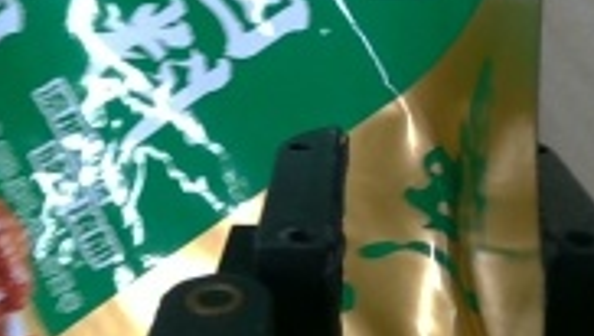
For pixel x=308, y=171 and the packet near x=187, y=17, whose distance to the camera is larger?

the packet near x=187, y=17

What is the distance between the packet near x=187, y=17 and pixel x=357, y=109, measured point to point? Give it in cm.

3.7 centimeters

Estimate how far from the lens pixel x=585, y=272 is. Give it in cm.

7.3 centimeters

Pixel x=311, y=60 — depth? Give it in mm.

128 millimeters

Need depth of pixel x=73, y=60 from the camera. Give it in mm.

140 millimeters

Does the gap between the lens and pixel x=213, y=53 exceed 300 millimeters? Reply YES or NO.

NO

